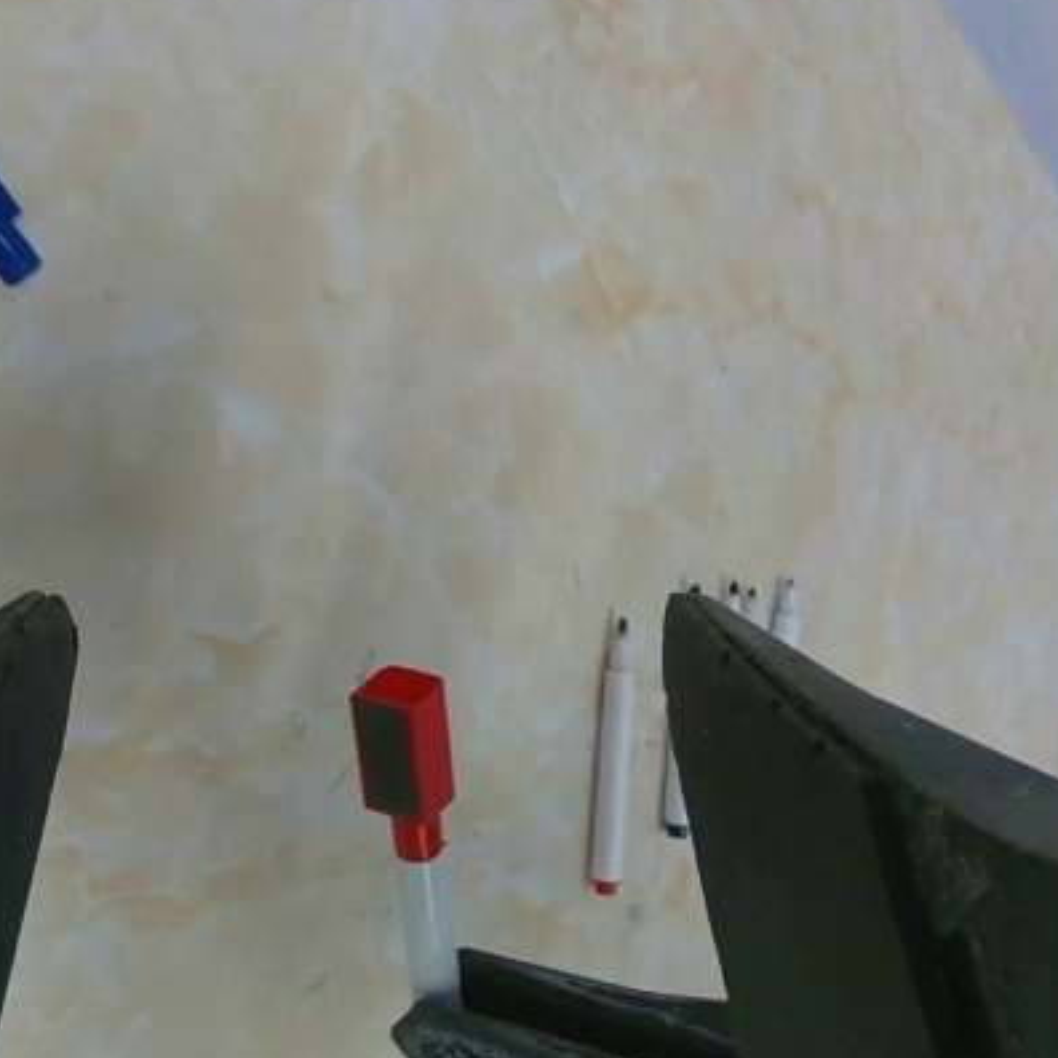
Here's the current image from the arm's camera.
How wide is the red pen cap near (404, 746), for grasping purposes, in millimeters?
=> 15 millimetres
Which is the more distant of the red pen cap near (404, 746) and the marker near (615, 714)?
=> the marker
